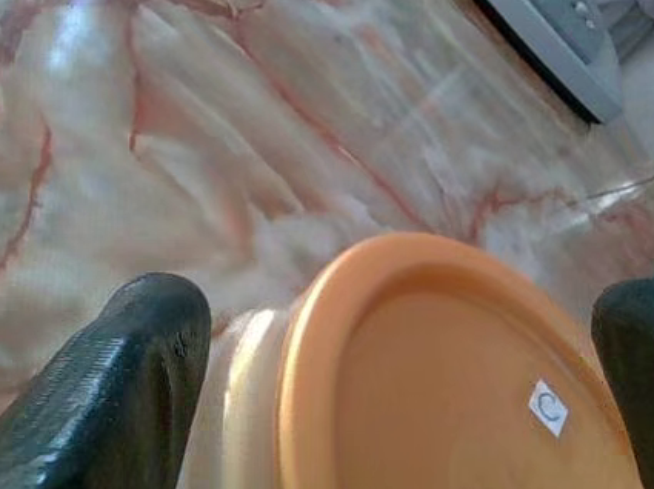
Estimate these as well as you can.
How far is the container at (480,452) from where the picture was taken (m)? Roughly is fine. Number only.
0.14
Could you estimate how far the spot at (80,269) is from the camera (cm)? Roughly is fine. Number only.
16
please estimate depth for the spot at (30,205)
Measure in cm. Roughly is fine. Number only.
16
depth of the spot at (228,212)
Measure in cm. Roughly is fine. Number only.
20
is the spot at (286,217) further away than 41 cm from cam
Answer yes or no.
no
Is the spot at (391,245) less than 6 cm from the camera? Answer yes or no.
no
